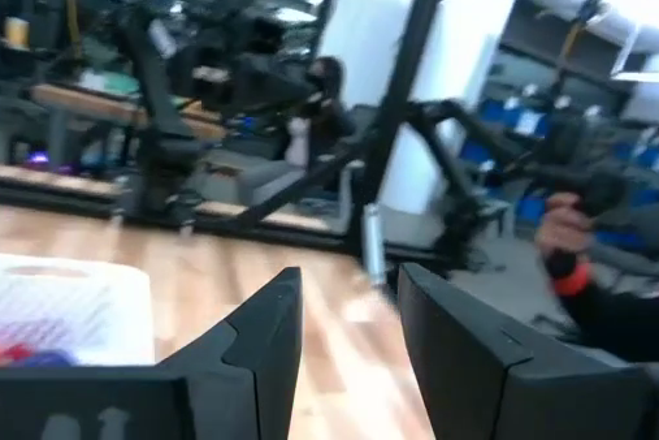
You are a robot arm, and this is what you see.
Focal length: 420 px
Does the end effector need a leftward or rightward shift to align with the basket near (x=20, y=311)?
It's left for the basket near (x=20, y=311).
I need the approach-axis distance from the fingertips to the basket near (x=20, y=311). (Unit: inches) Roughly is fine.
Around 8 in to go.
